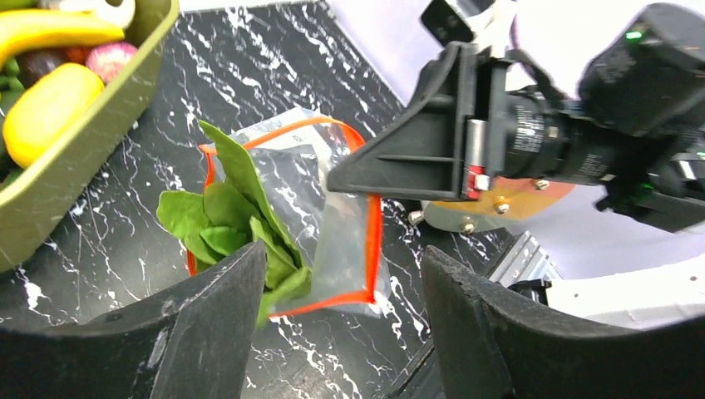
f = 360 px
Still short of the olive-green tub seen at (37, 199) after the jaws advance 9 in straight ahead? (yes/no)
no
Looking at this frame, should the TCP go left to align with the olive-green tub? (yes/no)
yes
